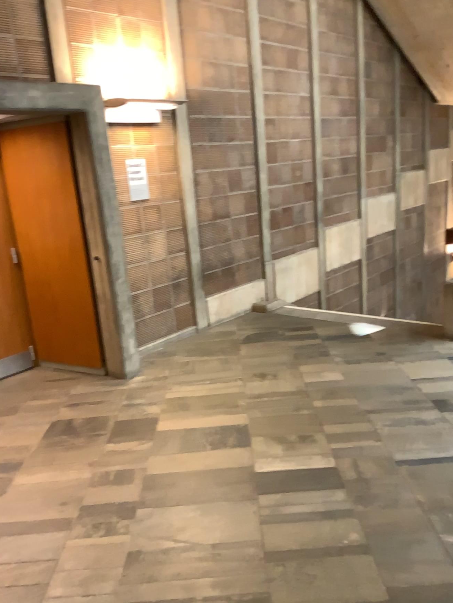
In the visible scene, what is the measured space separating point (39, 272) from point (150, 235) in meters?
1.02

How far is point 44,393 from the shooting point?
4272mm

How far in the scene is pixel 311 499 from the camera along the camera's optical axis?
266 centimetres

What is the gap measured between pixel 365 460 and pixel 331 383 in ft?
3.58

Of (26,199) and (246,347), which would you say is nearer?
(26,199)

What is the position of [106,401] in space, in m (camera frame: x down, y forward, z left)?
(0.74, 4.03, 0.88)

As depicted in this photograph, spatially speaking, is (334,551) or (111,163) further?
(111,163)

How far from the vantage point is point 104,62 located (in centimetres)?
444

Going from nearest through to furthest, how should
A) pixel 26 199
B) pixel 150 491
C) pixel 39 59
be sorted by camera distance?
pixel 150 491
pixel 39 59
pixel 26 199

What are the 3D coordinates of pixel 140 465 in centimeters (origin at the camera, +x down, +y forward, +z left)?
(94, 310, 49)

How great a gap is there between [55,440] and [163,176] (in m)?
2.53

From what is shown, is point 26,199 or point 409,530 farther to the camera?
point 26,199

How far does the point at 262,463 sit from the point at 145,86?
3.40 meters

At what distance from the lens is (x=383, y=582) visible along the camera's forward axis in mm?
2112

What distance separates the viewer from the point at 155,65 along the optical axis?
190 inches

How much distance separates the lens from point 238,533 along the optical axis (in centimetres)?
246

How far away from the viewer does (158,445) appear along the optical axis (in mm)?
3313

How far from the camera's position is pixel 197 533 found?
8.16ft

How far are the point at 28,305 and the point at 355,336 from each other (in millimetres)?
2909

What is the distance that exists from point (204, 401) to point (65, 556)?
5.35 ft

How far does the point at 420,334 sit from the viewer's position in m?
4.88

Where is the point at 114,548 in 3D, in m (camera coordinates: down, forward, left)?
(1.10, 2.42, 0.50)

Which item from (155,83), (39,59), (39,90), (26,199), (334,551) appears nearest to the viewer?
(334,551)
